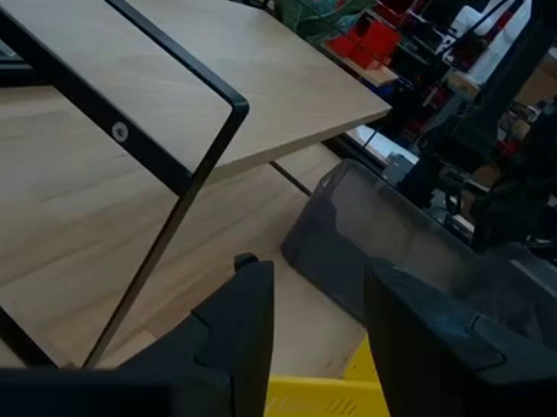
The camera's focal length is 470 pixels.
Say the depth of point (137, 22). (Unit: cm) 16.9 cm.
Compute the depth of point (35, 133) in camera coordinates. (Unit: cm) 38.3 cm.
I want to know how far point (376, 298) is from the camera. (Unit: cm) 9.5 cm.
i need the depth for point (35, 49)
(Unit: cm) 19.3 cm.
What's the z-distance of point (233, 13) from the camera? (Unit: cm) 45.3 cm.
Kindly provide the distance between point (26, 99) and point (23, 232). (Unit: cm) 16.7 cm.
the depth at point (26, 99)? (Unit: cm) 41.0 cm.
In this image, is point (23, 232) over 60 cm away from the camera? No.
